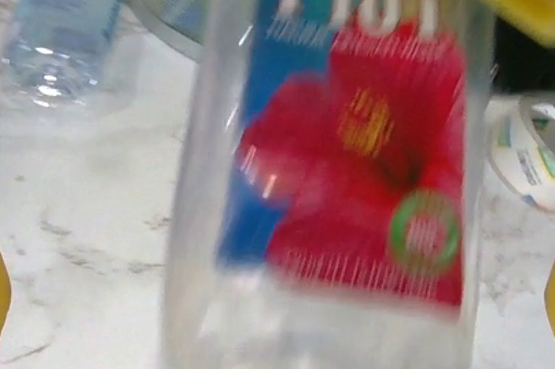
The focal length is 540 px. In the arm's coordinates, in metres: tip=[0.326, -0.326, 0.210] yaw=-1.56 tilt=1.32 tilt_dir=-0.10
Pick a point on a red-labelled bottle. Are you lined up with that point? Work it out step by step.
Red-labelled bottle: at (363, 165)
Where the gripper would land, going straight down: (277, 273)
Error right in the image: about 0.007 m
Error up in the image: about 0.012 m
Image right, in the arm's axes = (cos(yaw), sin(yaw)) = (cos(-1.56), sin(-1.56)) = (0.011, -1.000)
Image up, in the arm's axes = (-sin(yaw), cos(yaw)) = (1.000, 0.011)
Move = error right * image right + error up * image up = 0.007 * (0.011, -1.000) + 0.012 * (1.000, 0.011) = (0.012, -0.007) m
New position = tip + move = (0.326, -0.326) + (0.012, -0.007) = (0.338, -0.333) m
Length of the move = sqrt(0.012^2 + (-0.007)^2) = 0.014 m
Lined up (within 0.02 m)? 0.014 < 0.02, so yes
